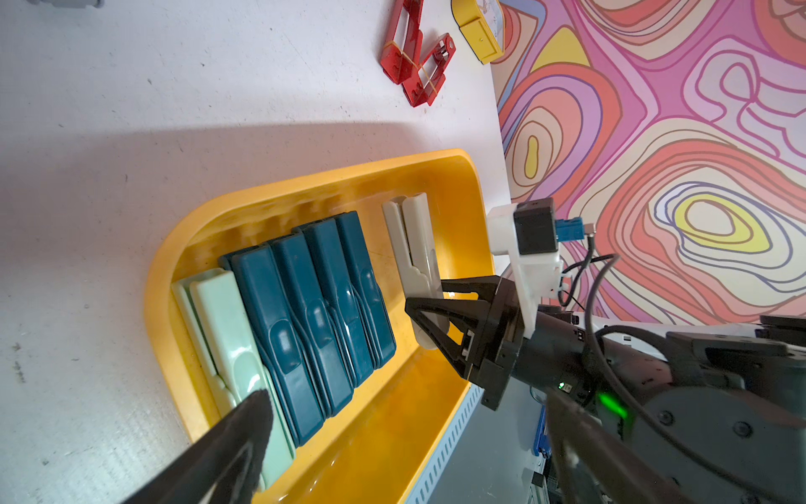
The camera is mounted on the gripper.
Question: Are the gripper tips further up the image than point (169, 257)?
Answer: no

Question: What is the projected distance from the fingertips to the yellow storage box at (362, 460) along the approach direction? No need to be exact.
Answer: about 8 centimeters

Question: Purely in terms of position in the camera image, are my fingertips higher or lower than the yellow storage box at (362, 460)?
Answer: higher

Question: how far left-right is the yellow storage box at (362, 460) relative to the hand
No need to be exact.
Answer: left 4 centimeters

